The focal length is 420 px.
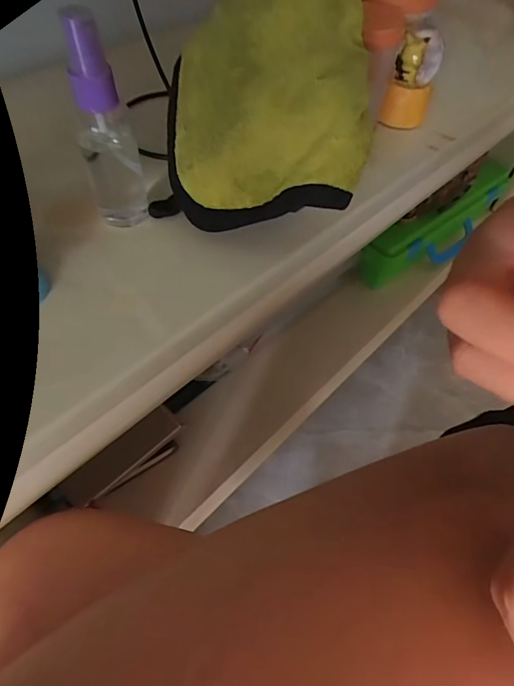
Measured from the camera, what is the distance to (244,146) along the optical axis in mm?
238

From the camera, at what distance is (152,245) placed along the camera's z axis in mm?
281

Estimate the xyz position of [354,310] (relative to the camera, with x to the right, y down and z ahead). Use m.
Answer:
(0.175, -0.058, 0.759)

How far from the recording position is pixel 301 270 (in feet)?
0.979

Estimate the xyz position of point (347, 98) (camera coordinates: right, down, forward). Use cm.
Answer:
(4.8, -12.9, 22.4)

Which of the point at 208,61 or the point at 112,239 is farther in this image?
the point at 112,239

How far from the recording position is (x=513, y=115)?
0.440 meters

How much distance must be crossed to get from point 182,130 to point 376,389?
0.609m

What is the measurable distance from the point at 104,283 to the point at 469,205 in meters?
0.712

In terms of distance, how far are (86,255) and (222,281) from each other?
0.090 metres

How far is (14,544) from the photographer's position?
0.711ft

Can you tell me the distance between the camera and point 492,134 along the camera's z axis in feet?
1.407

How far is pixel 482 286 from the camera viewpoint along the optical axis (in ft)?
0.383

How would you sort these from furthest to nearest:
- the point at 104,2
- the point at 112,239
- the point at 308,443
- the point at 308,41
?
1. the point at 308,443
2. the point at 104,2
3. the point at 112,239
4. the point at 308,41

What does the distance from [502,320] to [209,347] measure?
0.183 metres

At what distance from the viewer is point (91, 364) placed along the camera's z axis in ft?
0.745

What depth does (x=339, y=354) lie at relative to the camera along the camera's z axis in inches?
31.84

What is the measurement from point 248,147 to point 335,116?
0.049 metres

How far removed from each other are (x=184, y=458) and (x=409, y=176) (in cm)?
42.9

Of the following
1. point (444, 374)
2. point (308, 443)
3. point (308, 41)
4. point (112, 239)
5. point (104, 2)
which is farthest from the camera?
point (444, 374)

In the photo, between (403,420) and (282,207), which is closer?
(282,207)

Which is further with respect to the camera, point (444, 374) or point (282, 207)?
point (444, 374)

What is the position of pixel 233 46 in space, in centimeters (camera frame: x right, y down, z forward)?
(-1.3, -16.5, 23.9)
